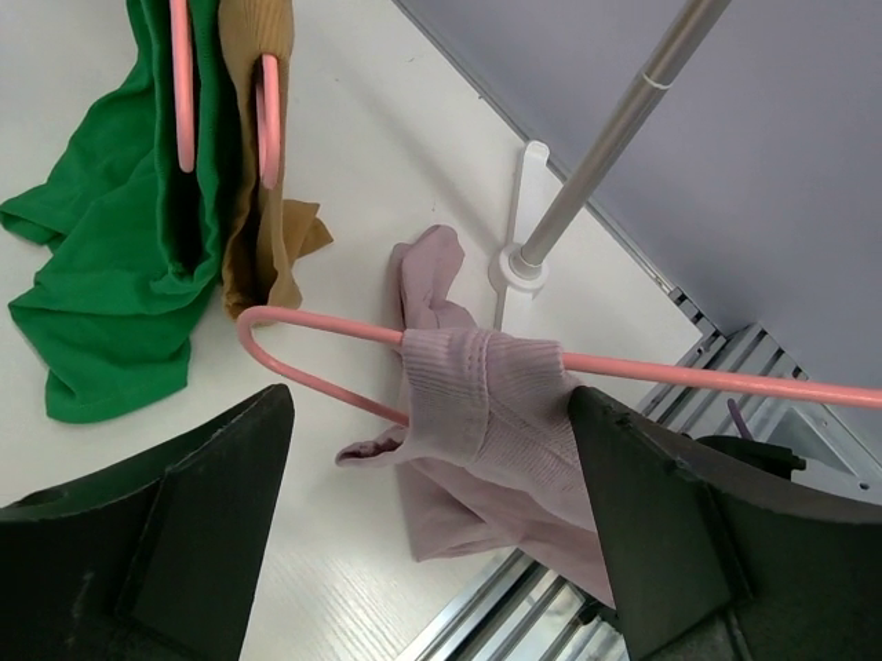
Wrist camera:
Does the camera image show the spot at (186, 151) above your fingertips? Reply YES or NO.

YES.

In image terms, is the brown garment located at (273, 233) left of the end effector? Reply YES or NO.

YES

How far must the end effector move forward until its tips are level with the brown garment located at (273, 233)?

Looks like 12.6 cm.

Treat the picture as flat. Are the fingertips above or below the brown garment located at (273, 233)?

In the picture, the fingertips are below the brown garment located at (273, 233).

